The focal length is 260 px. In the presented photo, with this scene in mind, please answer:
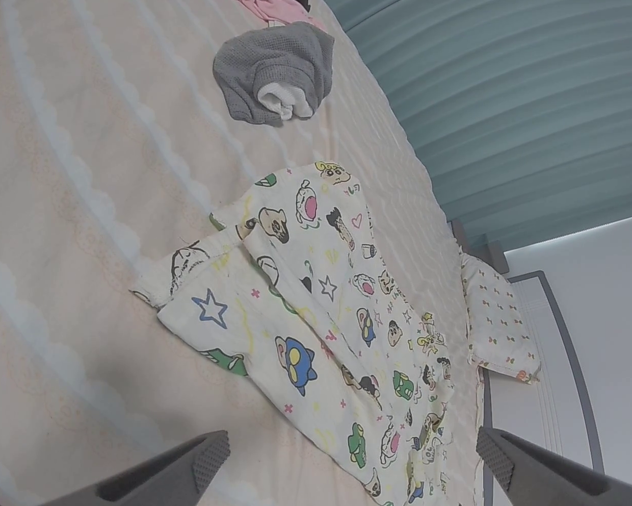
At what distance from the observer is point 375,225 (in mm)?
483

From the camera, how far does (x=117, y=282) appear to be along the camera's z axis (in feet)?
0.476

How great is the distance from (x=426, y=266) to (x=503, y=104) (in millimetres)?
1195

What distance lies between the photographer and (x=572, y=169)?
113.6 centimetres

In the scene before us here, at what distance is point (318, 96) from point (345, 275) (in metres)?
0.279

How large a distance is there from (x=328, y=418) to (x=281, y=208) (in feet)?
0.706

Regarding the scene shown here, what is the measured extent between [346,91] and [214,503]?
32.33 inches

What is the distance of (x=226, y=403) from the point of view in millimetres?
163

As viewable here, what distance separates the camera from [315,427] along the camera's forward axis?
19.8 cm

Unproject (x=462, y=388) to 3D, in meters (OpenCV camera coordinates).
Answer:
(0.414, 0.376, 0.609)

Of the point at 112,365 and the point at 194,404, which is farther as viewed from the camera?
the point at 194,404

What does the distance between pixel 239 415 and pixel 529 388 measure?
1.245 m

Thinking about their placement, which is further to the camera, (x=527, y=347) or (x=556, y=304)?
(x=556, y=304)

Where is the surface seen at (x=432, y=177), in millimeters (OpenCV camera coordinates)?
(714, -496, 1558)

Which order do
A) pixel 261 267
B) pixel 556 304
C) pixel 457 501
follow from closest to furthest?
pixel 261 267, pixel 457 501, pixel 556 304

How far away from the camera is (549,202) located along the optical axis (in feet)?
4.317

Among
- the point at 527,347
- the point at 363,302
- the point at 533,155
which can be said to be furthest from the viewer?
the point at 533,155

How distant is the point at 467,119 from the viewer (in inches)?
50.03

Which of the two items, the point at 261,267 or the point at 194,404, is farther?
the point at 261,267

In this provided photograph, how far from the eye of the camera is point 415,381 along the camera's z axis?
0.373 metres

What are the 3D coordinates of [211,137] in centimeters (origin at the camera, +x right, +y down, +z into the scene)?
(-10.3, -11.5, 25.1)

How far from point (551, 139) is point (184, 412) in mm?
1867

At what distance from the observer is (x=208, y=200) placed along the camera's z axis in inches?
8.79
